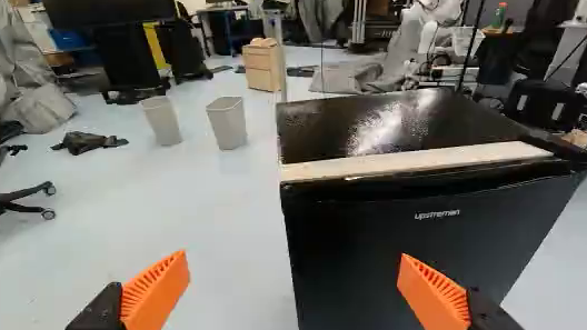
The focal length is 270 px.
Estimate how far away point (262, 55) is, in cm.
323.8
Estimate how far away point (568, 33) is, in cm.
137.9
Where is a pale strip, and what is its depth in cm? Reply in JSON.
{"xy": [418, 160], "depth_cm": 41.4}
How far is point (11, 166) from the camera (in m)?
2.369
